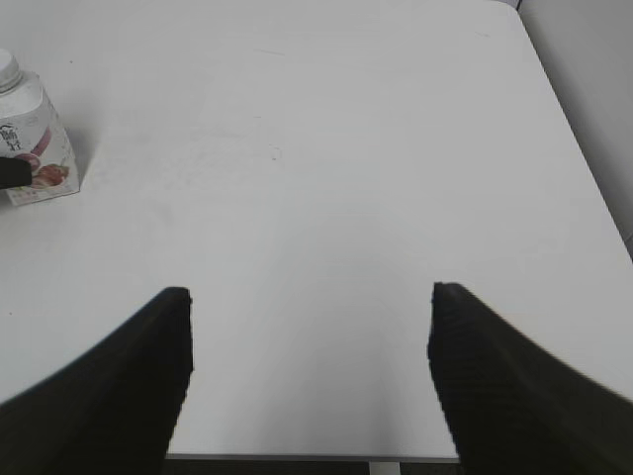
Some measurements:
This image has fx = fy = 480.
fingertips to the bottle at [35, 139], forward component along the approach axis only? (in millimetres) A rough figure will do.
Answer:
Approximately 310 mm.
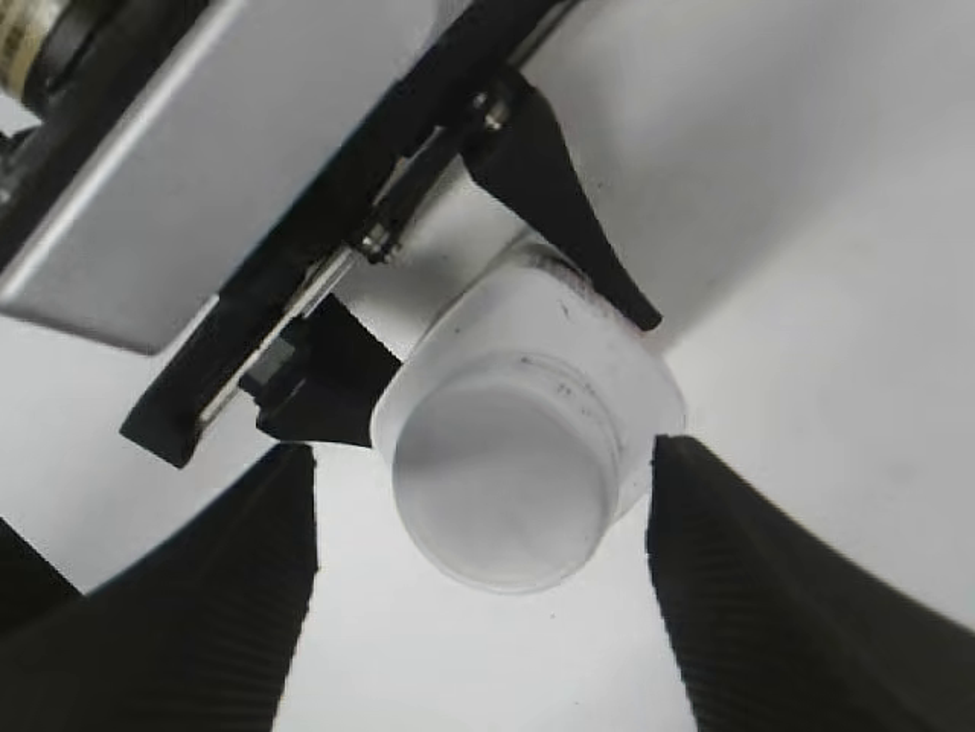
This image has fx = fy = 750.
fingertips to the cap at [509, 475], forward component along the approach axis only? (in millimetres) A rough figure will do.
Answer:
Approximately 5 mm.
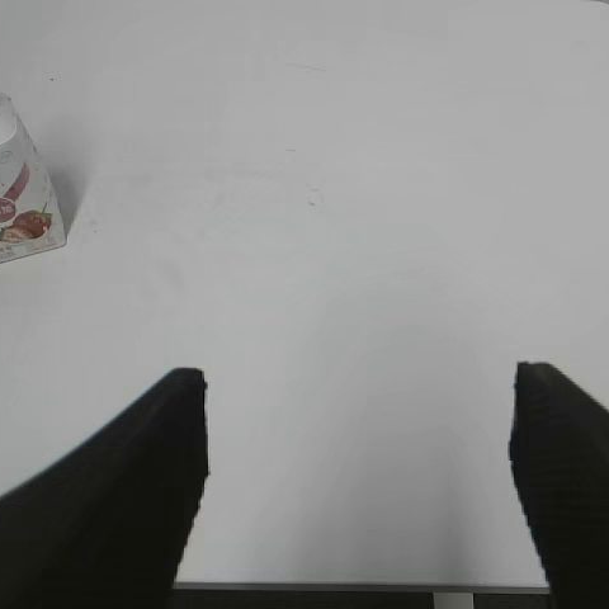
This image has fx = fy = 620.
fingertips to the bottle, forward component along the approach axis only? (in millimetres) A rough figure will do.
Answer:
Approximately 310 mm.
